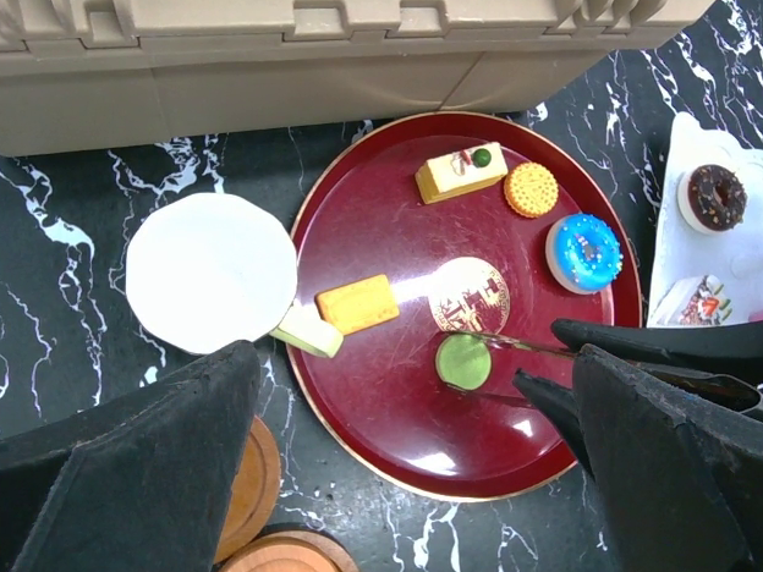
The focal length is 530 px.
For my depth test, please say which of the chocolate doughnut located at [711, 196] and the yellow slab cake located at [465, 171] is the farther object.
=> chocolate doughnut
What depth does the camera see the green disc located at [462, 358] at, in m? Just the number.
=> 0.412
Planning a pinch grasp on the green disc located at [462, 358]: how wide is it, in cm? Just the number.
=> 4.4
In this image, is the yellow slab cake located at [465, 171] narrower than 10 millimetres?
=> no
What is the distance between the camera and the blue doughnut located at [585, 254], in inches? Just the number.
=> 17.3
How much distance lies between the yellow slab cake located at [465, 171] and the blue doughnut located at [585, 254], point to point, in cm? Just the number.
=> 12.5
